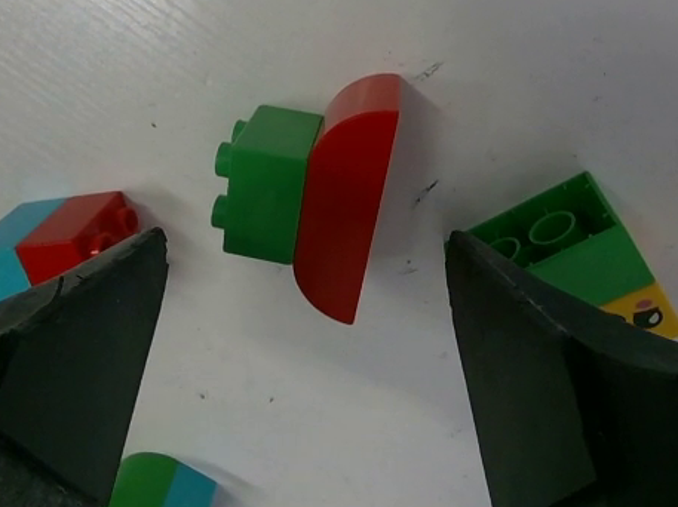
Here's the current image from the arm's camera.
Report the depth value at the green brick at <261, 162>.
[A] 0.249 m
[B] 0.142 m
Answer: [B]
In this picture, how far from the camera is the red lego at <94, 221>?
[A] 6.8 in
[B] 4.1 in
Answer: [A]
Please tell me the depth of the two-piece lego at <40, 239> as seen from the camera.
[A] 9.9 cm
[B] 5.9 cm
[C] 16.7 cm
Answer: [C]
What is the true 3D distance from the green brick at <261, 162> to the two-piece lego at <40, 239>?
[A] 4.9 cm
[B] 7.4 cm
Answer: [B]
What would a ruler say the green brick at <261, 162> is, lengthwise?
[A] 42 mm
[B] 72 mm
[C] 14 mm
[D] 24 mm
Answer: [A]
